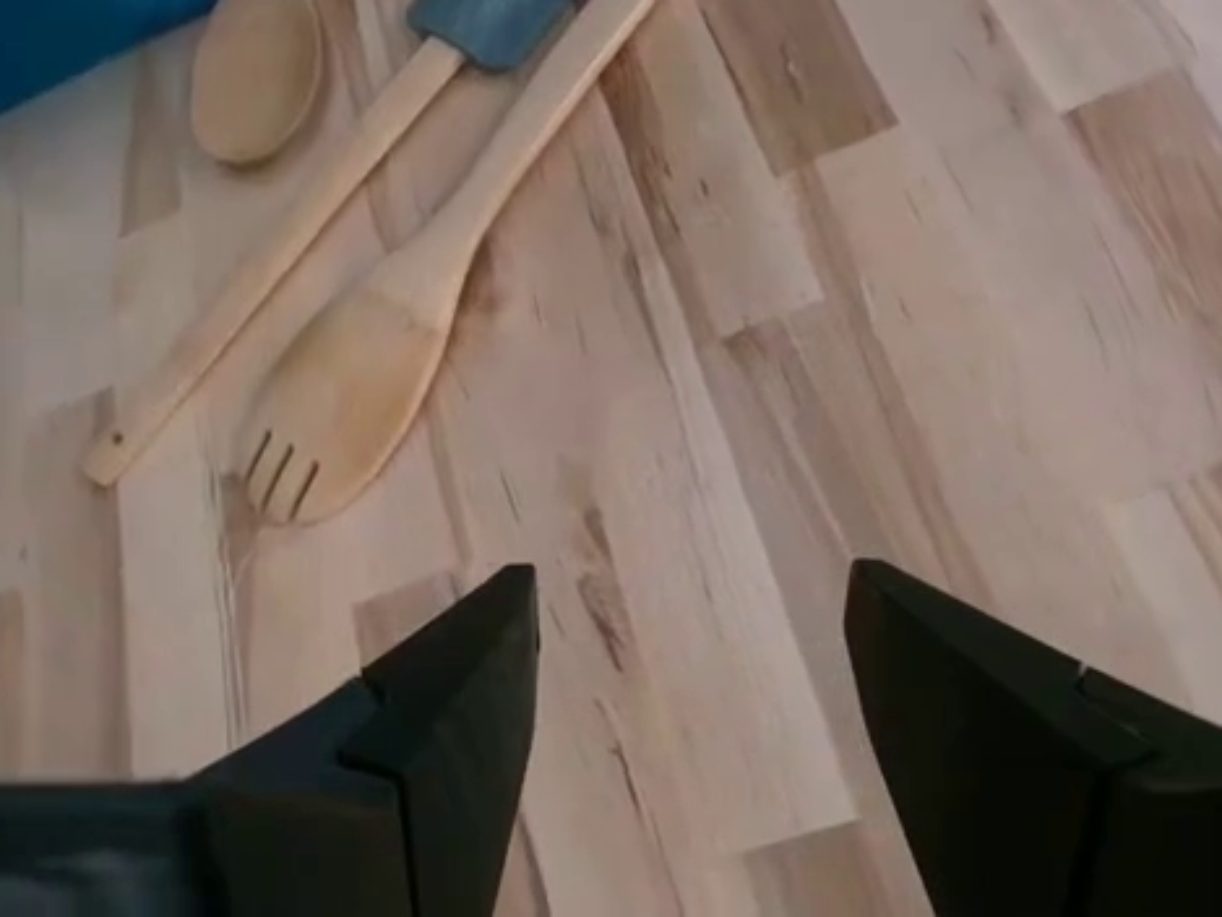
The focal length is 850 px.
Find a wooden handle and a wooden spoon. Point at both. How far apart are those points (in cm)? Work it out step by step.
Wooden handle: pixel (410, 92), depth ~ 33.2 cm
Wooden spoon: pixel (259, 61), depth ~ 36.3 cm
Offset across the image ~ 7.8 cm
Depth offset = 36.3 - 33.2 = 3.1 cm
Straight-line distance = sqrt(offset across the image**2 + depth offset**2) = sqrt(7.8**2 + 3.1**2) = 8.4 cm
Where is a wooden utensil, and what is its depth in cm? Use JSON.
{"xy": [345, 386], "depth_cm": 29.1}
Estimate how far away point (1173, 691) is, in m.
0.208
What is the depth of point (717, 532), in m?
0.251
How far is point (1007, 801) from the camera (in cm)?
7.0
